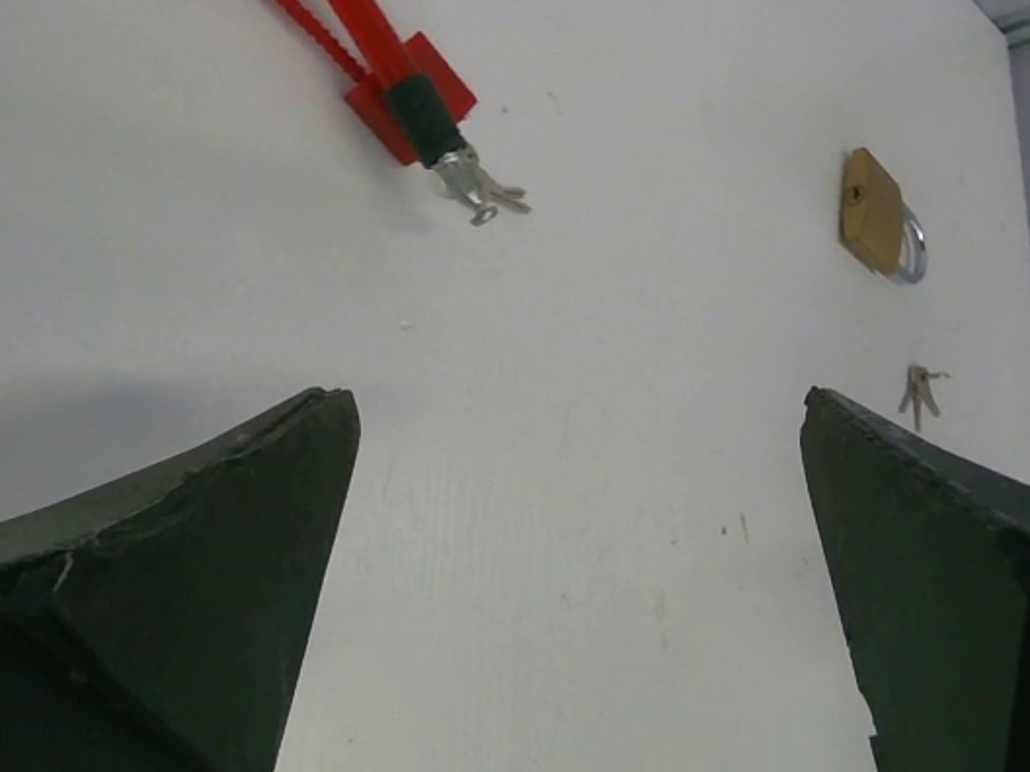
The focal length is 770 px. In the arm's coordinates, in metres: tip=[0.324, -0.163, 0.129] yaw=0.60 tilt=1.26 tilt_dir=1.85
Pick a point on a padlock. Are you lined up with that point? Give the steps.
Padlock: at (876, 213)
Going straight down, the gripper lands at: (316, 438)
Gap right in the image: about 0.337 m
Gap up in the image: about 0.157 m
Image right, in the arm's axes = (cos(yaw), sin(yaw)) = (cos(0.60), sin(0.60)) = (0.825, 0.565)
Image up, in the arm's axes = (-sin(yaw), cos(yaw)) = (-0.565, 0.825)
Move = gap right * image right + gap up * image up = 0.337 * (0.825, 0.565) + 0.157 * (-0.565, 0.825) = (0.189, 0.320) m
New position = tip + move = (0.324, -0.163) + (0.189, 0.320) = (0.513, 0.157) m
Length of the move = sqrt(0.189^2 + 0.320^2) = 0.372 m
Lined up (within 0.02 m)? 0.372 >= 0.02, so no
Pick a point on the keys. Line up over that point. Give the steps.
Keys: at (921, 394)
Going straight down, the gripper lands at: (316, 438)
Gap right in the image: about 0.423 m
Gap up in the image: about 0.056 m
Image right, in the arm's axes = (cos(yaw), sin(yaw)) = (cos(0.60), sin(0.60)) = (0.825, 0.565)
Image up, in the arm's axes = (-sin(yaw), cos(yaw)) = (-0.565, 0.825)
Move = gap right * image right + gap up * image up = 0.423 * (0.825, 0.565) + 0.056 * (-0.565, 0.825) = (0.317, 0.285) m
New position = tip + move = (0.324, -0.163) + (0.317, 0.285) = (0.641, 0.122) m
Length of the move = sqrt(0.317^2 + 0.285^2) = 0.426 m
Lined up already (within 0.02 m)? 0.426 >= 0.02, so no
